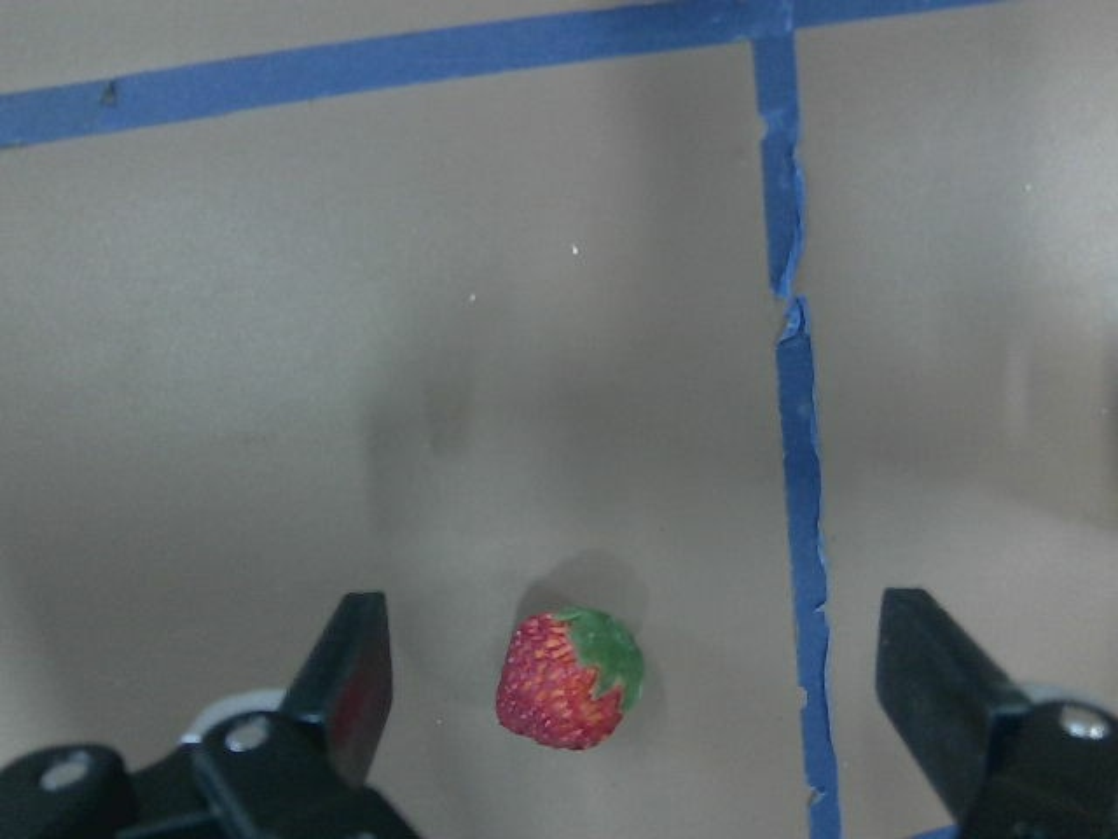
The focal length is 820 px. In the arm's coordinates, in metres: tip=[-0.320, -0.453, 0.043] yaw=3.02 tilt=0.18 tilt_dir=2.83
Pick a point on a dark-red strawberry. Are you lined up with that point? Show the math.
Dark-red strawberry: at (572, 673)
Spot straight below the gripper: (590, 530)
Gap right in the image ≈ -0.009 m
Gap up in the image ≈ -0.024 m
Image right, in the arm's axes = (cos(yaw), sin(yaw)) = (cos(3.02), sin(3.02)) = (-0.993, 0.121)
Image up, in the arm's axes = (-sin(yaw), cos(yaw)) = (-0.121, -0.993)
Move = gap right · image right + gap up · image up = -0.009 · (-0.993, 0.121) + (-0.024) · (-0.121, -0.993) = (0.012, 0.023) m
Target = tip + move = (-0.320, -0.453) + (0.012, 0.023) = (-0.308, -0.430) m
Length of the move = √(0.012² + 0.023²) = 0.026 m
Lined up (within 0.02 m)? 0.026 ≥ 0.02, so no
